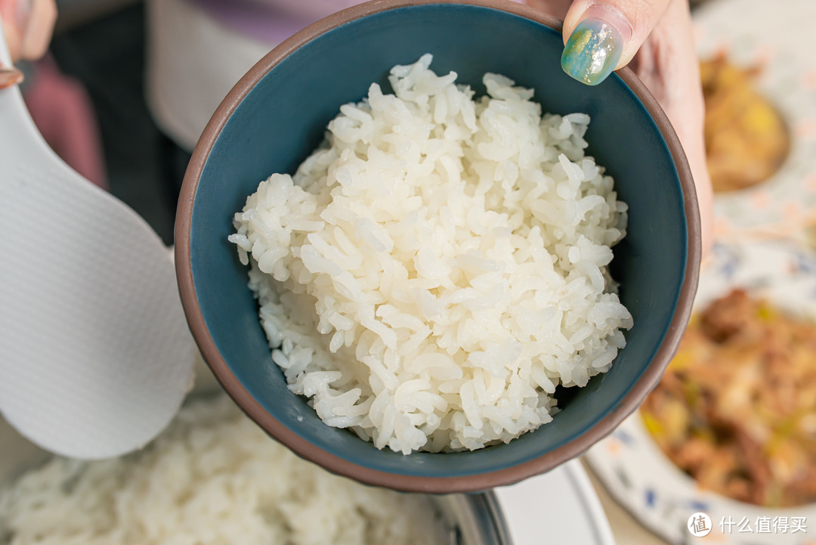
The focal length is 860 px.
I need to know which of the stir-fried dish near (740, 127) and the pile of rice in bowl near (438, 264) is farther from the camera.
stir-fried dish

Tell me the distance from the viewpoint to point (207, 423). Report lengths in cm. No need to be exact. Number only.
24

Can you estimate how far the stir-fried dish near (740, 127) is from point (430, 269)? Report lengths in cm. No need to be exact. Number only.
31

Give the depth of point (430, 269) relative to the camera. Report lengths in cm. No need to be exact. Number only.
17

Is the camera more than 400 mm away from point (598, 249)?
no

